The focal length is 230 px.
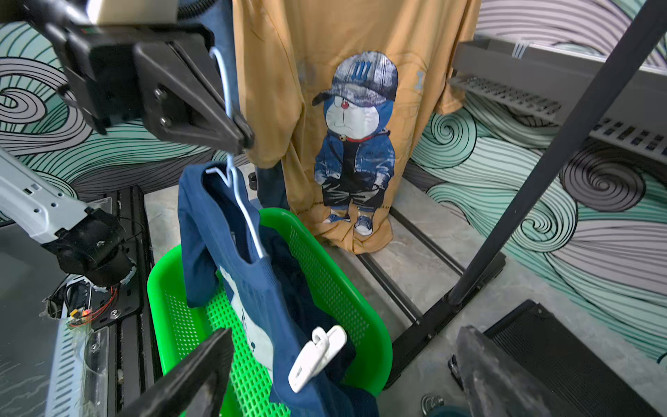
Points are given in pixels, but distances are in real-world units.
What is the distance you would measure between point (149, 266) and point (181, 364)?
1.898 ft

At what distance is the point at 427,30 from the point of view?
38.6 centimetres

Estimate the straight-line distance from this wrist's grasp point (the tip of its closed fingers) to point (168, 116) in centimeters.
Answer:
19.0

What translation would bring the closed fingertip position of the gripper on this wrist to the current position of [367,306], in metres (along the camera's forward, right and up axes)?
(0.276, 0.044, -0.098)

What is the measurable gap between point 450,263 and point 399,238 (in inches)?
5.12

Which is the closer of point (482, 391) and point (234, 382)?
point (482, 391)

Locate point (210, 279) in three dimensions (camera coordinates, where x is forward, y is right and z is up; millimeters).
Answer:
(418, -232, -122)

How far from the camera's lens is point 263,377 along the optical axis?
1.215ft

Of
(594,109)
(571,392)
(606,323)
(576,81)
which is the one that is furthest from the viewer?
(606,323)

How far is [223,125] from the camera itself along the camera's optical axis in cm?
16.5

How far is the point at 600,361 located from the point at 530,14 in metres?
0.56

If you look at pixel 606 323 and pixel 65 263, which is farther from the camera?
pixel 606 323

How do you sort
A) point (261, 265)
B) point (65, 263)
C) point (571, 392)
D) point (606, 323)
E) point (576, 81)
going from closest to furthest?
point (261, 265), point (576, 81), point (571, 392), point (65, 263), point (606, 323)

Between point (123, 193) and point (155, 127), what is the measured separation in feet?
2.24

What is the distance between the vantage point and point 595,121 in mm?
212

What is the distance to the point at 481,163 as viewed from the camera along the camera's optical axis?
593mm

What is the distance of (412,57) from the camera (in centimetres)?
40.9

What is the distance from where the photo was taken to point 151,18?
0.533 feet

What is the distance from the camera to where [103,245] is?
39.7cm

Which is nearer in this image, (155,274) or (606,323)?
(155,274)

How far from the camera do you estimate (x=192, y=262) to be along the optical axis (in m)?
0.37

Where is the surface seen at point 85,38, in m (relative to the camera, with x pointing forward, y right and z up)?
(0.133, -0.145, 0.089)

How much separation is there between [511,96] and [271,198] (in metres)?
0.50

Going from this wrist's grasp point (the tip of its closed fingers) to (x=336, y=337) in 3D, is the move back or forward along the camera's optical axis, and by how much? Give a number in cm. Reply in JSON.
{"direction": "forward", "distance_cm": 6.7}

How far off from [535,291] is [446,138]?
0.40m

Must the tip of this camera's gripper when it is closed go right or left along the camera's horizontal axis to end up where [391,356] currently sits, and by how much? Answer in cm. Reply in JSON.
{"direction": "right", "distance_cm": 7.0}

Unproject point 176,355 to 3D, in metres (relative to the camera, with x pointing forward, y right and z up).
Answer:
(0.305, -0.214, -0.182)
